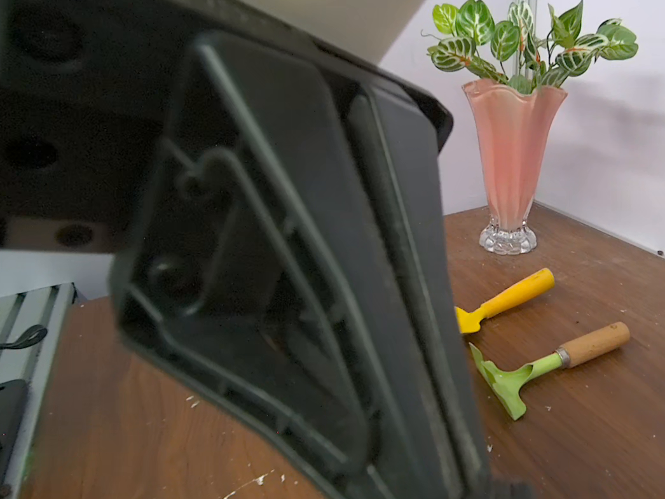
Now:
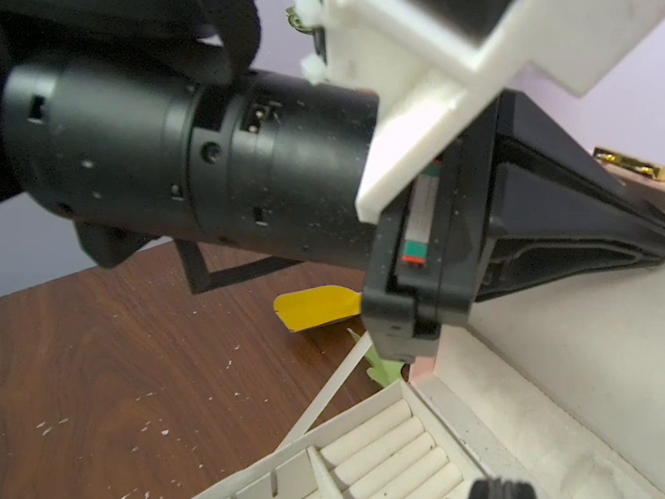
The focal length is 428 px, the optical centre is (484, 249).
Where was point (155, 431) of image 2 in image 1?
hidden
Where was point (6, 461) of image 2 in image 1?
[160, 426]
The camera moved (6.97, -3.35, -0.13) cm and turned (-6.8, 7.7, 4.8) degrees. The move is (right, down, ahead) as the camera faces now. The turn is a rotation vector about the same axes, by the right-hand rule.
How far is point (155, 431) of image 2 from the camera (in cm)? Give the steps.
Same point in image 1: hidden, so can't triangulate
Depth ≈ 36.2 cm
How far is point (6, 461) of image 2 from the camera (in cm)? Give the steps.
Same point in image 1: (160, 426)
Lens distortion: small, but non-square pixels can throw off triangulation
Depth ≈ 34.0 cm
